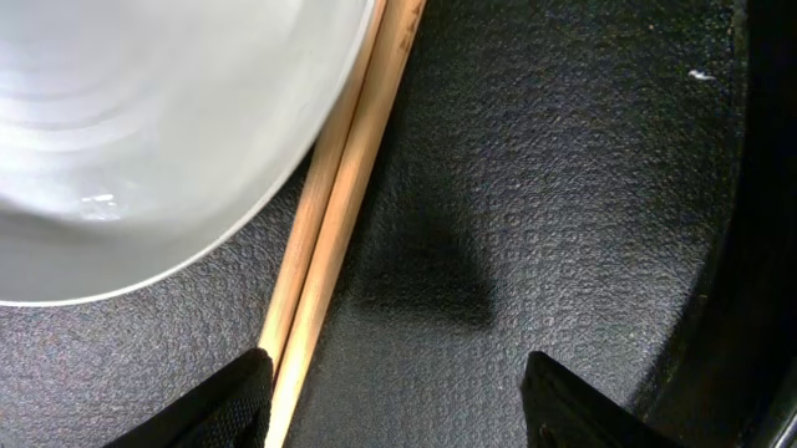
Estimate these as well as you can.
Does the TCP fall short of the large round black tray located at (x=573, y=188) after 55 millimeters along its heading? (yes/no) no
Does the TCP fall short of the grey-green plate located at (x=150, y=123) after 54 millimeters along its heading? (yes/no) no
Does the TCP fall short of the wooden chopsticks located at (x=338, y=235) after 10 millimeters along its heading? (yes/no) yes
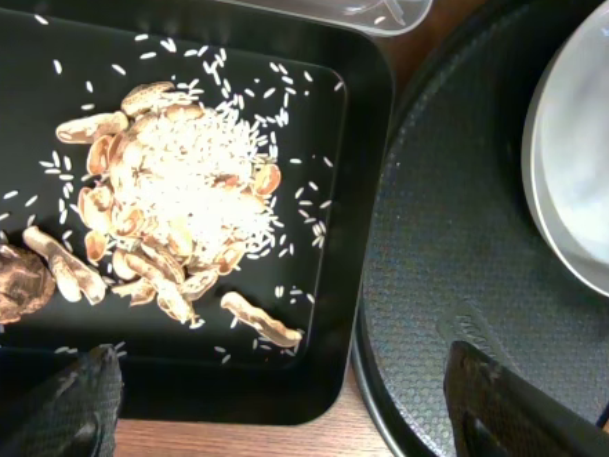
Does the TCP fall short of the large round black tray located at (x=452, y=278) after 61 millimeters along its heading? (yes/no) yes
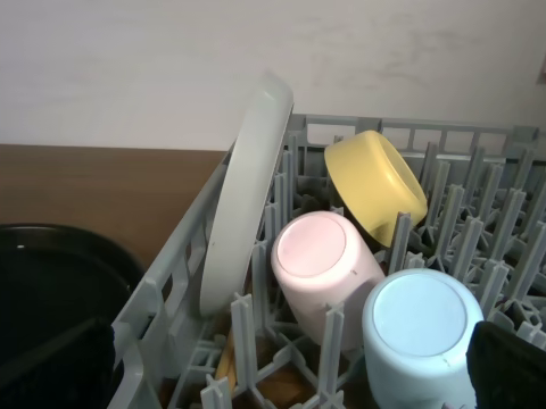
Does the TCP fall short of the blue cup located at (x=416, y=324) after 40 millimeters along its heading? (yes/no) yes
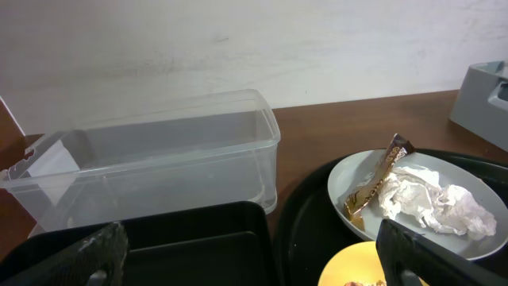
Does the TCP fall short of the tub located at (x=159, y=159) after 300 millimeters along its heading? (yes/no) no
